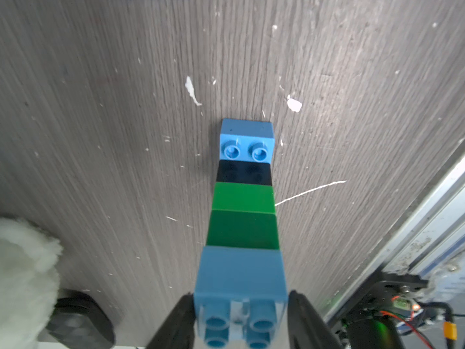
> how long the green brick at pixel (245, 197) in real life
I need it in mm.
31 millimetres
